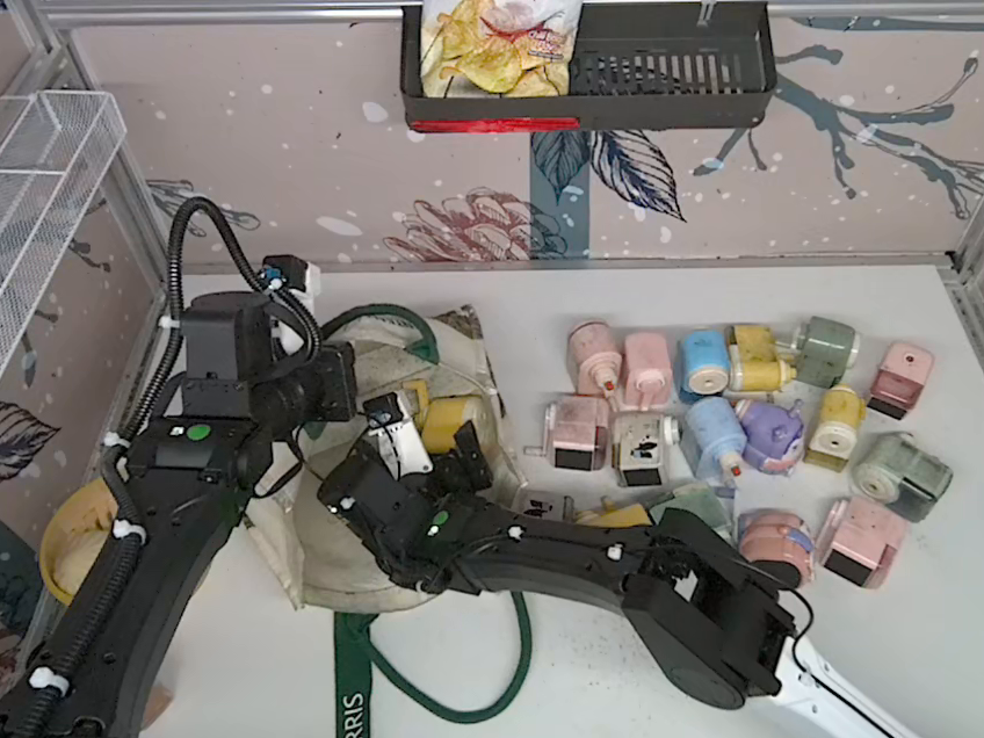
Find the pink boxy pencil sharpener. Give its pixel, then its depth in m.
(865, 541), 0.898 m
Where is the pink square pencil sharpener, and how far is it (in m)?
(899, 376), 1.034 m
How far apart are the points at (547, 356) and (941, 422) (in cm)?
50.7
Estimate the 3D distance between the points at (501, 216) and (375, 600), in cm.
57.9
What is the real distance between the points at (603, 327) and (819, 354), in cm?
26.8
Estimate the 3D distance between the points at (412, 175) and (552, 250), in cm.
23.8
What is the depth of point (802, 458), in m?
1.00
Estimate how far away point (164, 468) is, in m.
0.56
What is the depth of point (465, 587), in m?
0.74
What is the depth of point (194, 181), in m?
1.17
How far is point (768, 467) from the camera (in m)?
0.98
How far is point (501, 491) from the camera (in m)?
0.91
